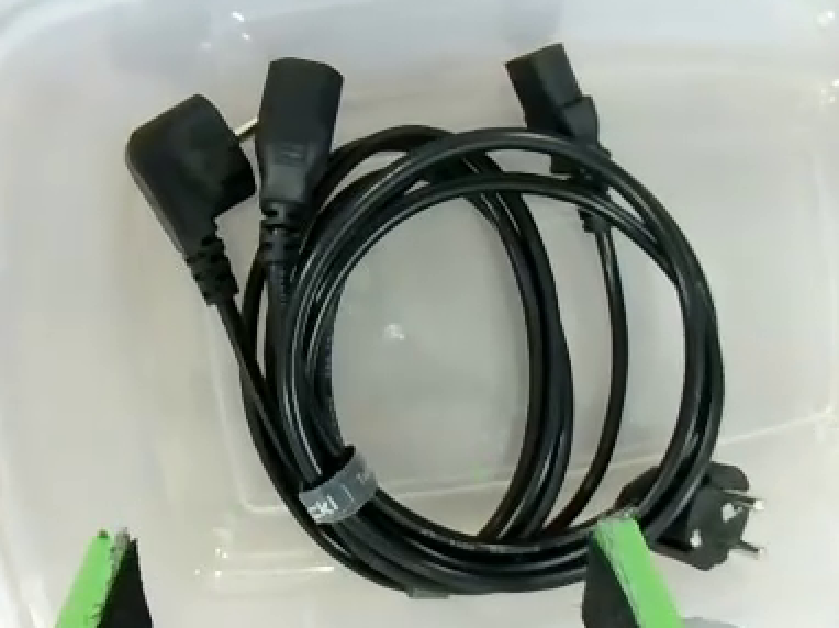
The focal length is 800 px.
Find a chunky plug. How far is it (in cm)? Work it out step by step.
Location: (185, 161)
Edge pixels: (163, 225), (252, 172)
Span in the image = √((252 − 163)² + (225 − 172)²) = 104 px
Physical span ≈ 3.1 cm
Distance = focal length × physical span / span in the image = 800 × 3.1 / 104 = 23.8 cm
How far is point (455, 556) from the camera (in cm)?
24.0
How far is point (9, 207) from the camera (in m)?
0.18
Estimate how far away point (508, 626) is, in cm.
23.8
